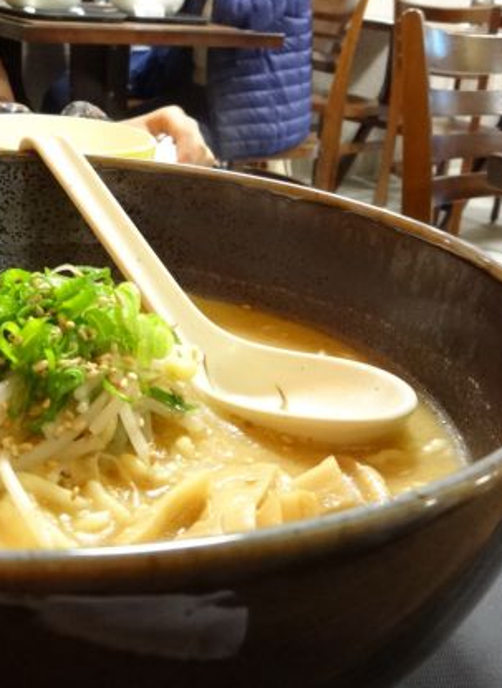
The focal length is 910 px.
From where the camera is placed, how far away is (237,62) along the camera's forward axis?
3.81 m

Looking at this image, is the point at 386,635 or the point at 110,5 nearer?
the point at 386,635

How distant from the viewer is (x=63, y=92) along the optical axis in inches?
157

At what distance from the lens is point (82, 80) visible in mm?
3349

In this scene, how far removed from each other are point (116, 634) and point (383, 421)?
45 centimetres

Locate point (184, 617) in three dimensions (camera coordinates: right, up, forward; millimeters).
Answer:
(-22, -89, 295)

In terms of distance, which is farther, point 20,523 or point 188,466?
point 188,466

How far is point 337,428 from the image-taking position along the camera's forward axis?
0.72 metres

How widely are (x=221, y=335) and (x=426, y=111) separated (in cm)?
178

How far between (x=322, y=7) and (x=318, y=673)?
5.08m

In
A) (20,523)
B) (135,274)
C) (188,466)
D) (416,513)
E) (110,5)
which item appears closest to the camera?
(416,513)

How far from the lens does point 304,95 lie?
416cm

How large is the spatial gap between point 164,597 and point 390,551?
86 mm

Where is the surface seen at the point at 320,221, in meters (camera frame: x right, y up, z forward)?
(0.07, 0.12, 0.86)

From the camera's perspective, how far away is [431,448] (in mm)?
735

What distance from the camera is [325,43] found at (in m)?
5.07

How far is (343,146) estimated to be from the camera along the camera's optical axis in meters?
5.26

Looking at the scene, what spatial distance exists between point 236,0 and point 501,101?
140 centimetres

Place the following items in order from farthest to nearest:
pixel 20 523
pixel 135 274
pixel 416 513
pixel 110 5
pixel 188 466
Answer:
pixel 110 5 → pixel 135 274 → pixel 188 466 → pixel 20 523 → pixel 416 513

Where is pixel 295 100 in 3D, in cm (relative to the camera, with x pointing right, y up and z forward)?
(20, 109, 407)

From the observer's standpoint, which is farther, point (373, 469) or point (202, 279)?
point (202, 279)

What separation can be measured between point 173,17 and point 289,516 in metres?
3.40

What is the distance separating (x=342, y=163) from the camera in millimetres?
6077
